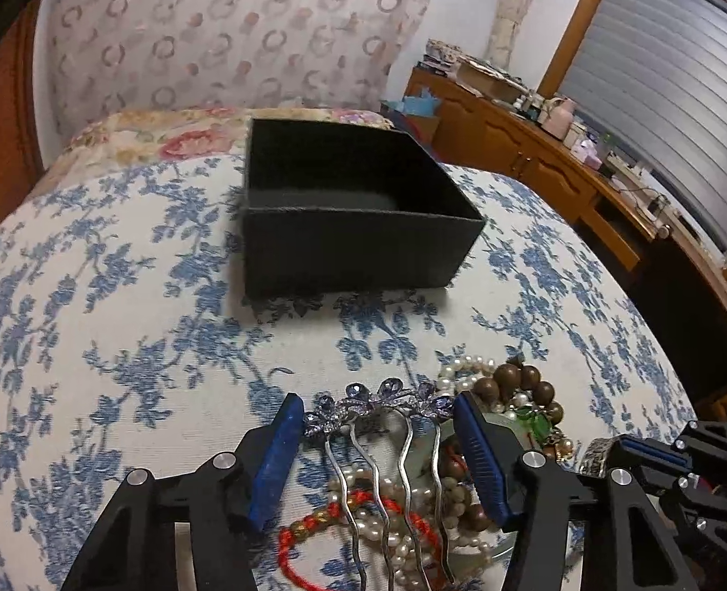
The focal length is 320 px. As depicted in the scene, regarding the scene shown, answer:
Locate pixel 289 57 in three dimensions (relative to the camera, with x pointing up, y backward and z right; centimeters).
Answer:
(145.3, -147.6, -46.7)

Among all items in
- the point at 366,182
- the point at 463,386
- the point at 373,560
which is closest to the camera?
the point at 373,560

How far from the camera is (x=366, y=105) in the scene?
1.895 m

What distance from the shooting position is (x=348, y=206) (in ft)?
0.789

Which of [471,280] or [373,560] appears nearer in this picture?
[373,560]

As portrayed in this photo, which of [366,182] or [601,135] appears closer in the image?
[366,182]

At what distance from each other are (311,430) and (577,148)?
5.233 ft

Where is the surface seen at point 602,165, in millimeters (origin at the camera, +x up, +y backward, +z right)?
(696, -1159, 1192)

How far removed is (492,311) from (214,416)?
18.2 cm

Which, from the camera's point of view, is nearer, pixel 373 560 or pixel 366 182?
pixel 373 560

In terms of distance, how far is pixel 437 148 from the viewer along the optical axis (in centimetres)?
176.6

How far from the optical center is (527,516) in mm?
50

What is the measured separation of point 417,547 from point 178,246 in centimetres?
20.6

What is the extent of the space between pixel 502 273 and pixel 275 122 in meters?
0.213

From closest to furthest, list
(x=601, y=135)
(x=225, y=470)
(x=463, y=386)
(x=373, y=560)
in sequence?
1. (x=225, y=470)
2. (x=373, y=560)
3. (x=463, y=386)
4. (x=601, y=135)

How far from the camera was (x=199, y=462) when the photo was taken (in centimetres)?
10.3

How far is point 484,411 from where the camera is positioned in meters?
0.138

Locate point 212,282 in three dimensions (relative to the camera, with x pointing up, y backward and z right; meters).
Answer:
(0.009, -0.165, -0.085)

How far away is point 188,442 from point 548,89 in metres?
2.205

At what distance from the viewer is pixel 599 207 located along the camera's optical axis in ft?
3.339

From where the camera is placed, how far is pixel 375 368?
0.154 metres

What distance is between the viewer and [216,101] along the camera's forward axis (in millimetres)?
1511

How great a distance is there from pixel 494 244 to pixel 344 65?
1.988 m
